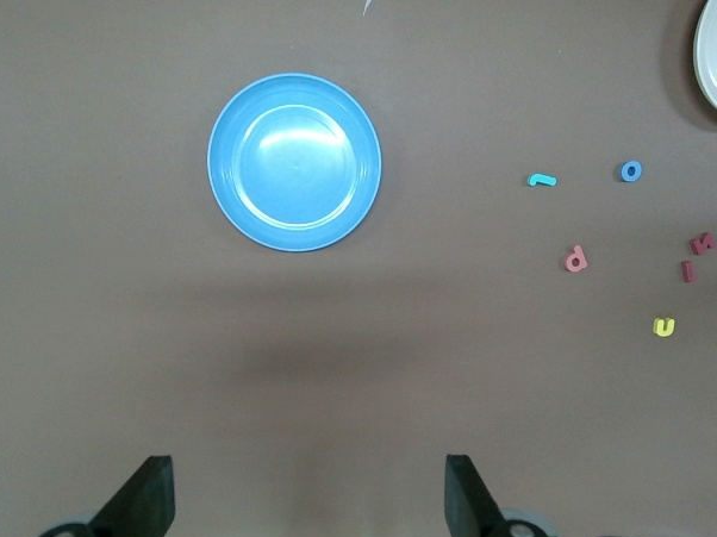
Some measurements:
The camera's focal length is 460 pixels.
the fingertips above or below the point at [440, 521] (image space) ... Above.
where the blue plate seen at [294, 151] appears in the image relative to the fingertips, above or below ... Above.
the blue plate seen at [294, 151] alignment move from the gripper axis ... Left by 4.3 cm, up by 19.1 cm.
